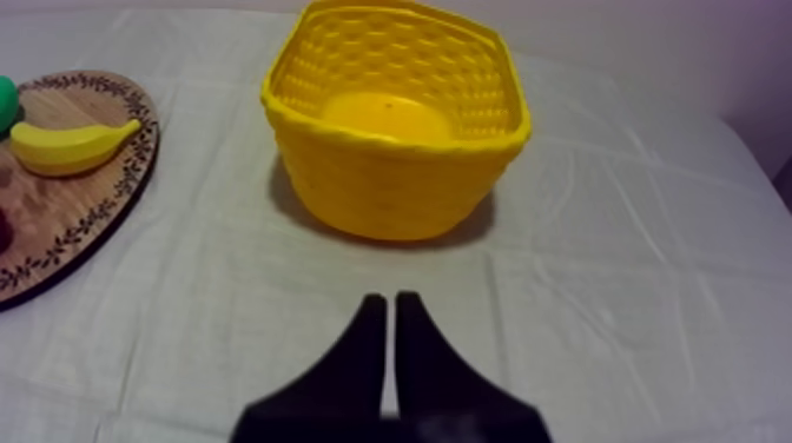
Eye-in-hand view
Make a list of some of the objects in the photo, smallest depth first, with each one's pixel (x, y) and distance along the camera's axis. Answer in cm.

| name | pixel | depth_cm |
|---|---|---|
| round wooden board | [55, 224] | 27.2 |
| yellow toy banana | [41, 151] | 28.1 |
| yellow basket | [390, 119] | 43.1 |

